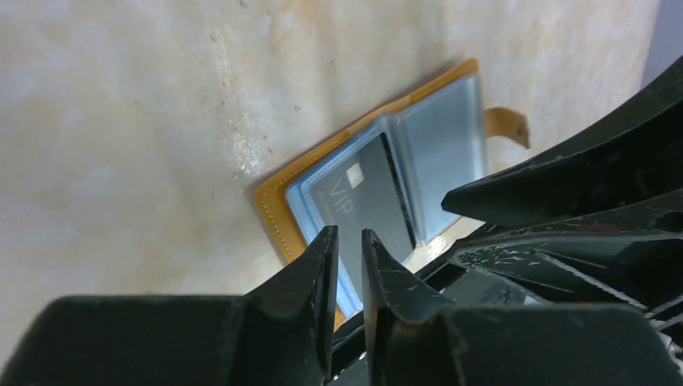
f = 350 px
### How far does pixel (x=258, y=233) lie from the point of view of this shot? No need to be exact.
Approximately 16 centimeters.

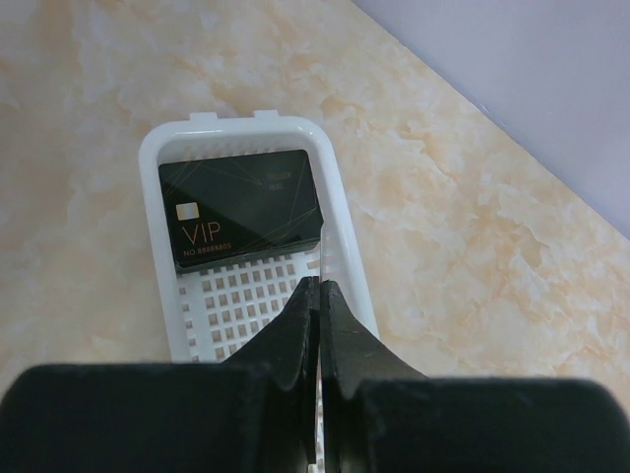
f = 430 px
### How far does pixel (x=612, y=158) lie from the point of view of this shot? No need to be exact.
Approximately 34 centimeters.

